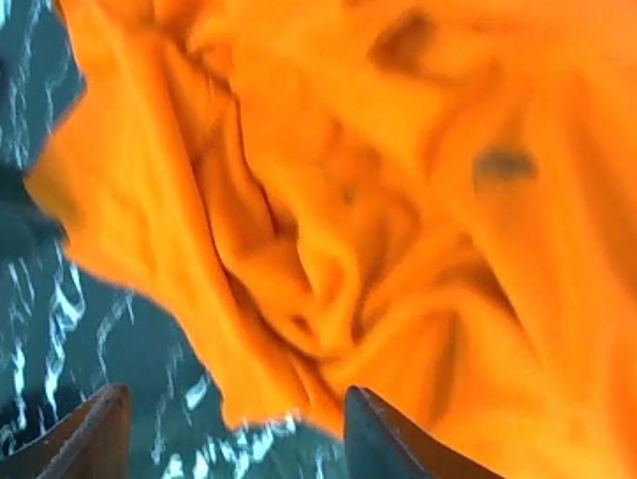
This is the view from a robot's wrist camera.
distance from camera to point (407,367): 0.259 m
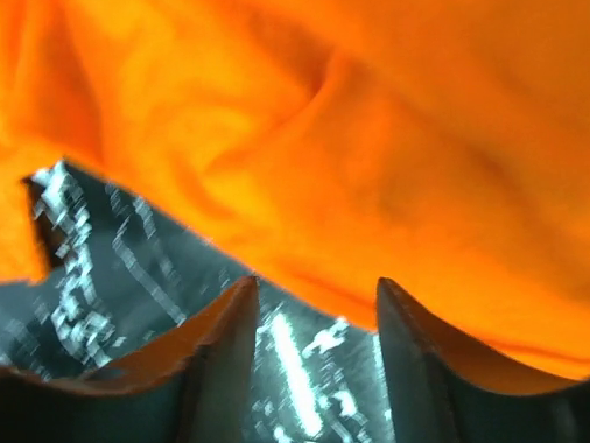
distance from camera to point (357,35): 0.131 m
